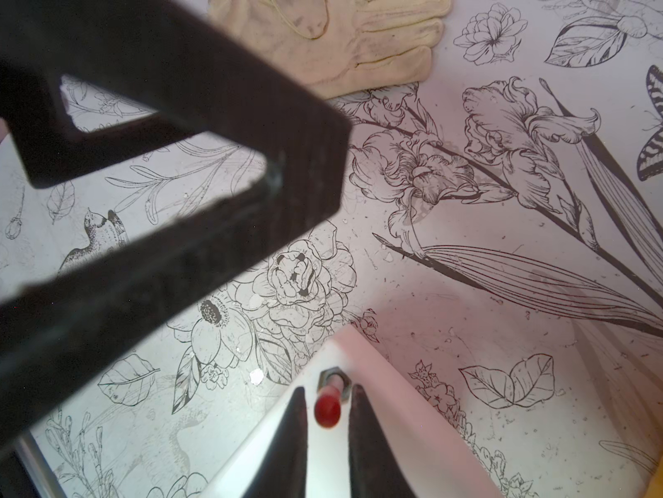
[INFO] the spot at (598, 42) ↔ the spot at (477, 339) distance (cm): 27
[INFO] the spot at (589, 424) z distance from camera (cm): 20
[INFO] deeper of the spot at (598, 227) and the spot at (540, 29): spot at (540, 29)
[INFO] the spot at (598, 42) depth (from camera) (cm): 25
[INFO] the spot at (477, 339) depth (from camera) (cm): 22
